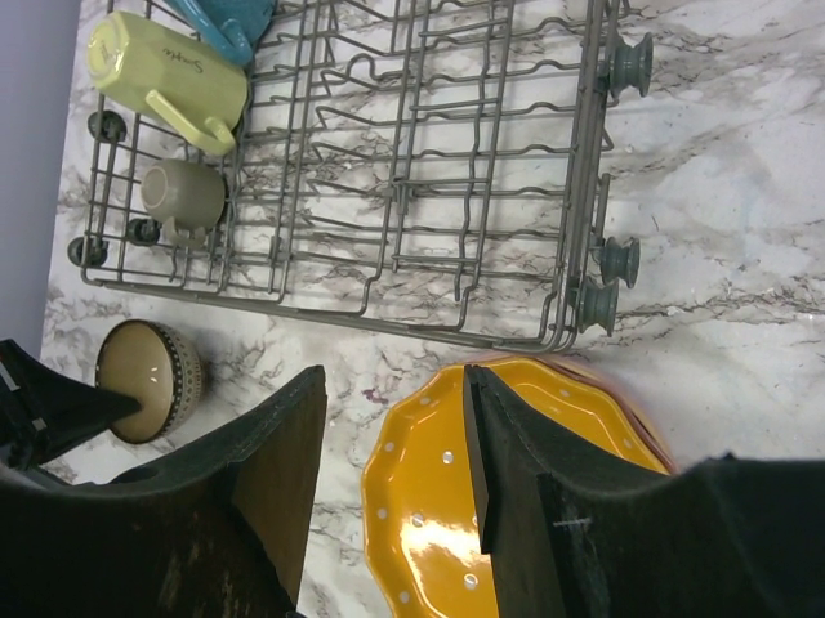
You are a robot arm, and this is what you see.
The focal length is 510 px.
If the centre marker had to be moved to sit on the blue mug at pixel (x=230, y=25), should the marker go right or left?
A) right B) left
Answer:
B
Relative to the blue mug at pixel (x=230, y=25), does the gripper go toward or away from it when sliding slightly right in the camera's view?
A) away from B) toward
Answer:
A
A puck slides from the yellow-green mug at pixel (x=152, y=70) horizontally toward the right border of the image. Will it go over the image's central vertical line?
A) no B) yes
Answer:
B
